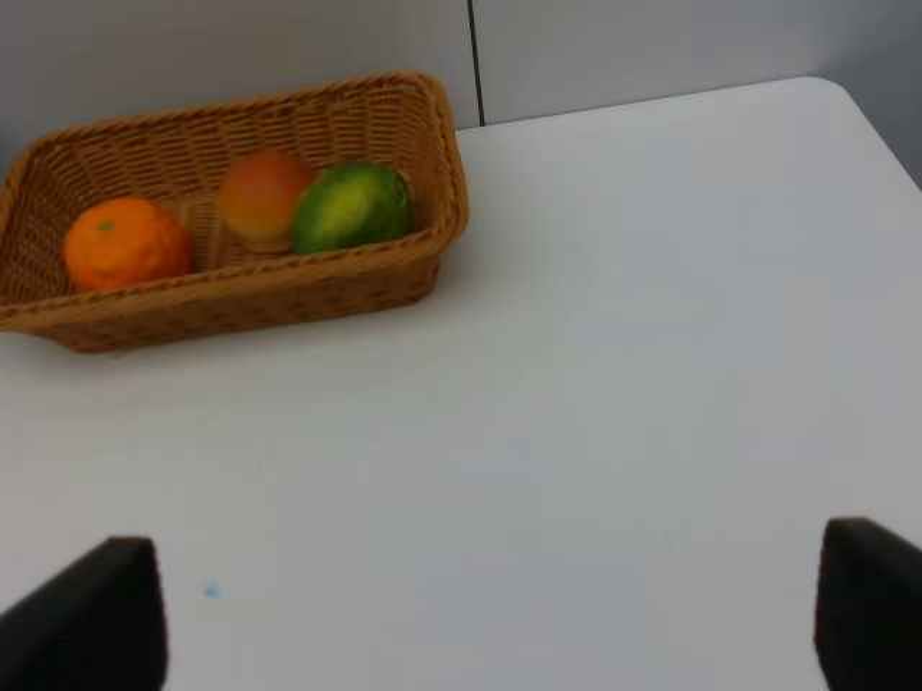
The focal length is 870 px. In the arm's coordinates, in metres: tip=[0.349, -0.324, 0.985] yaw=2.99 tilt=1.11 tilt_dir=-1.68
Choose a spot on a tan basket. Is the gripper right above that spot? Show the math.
Tan basket: at (244, 295)
Where the gripper would land: below the picture
Offset right in the picture ≈ -0.141 m
Offset up in the picture ≈ 0.285 m
Picture right, in the arm's axes = (cos(yaw), sin(yaw)) = (cos(2.99), sin(2.99)) = (-0.989, 0.151)
Picture up, in the arm's axes = (-sin(yaw), cos(yaw)) = (-0.151, -0.989)
Move = offset right · picture right + offset up · picture up = -0.141 · (-0.989, 0.151) + 0.285 · (-0.151, -0.989) = (0.096, -0.303) m
Goal = tip + move = (0.349, -0.324) + (0.096, -0.303) = (0.445, -0.627) m
Distance to move = √(0.096² + (-0.303)²) = 0.318 m
Lined up (within 0.02 m)? 0.318 ≥ 0.02, so no
